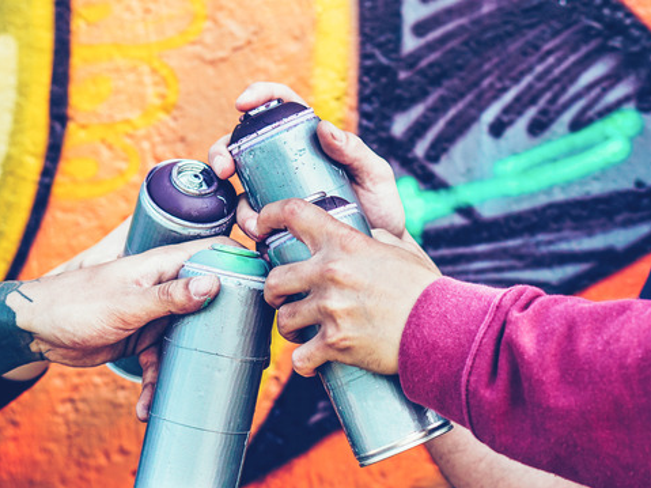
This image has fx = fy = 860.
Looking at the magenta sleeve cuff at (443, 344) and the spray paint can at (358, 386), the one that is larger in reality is the spray paint can.
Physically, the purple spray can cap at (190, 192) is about three inches in length.
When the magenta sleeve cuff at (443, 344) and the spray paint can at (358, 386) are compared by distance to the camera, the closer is the magenta sleeve cuff.
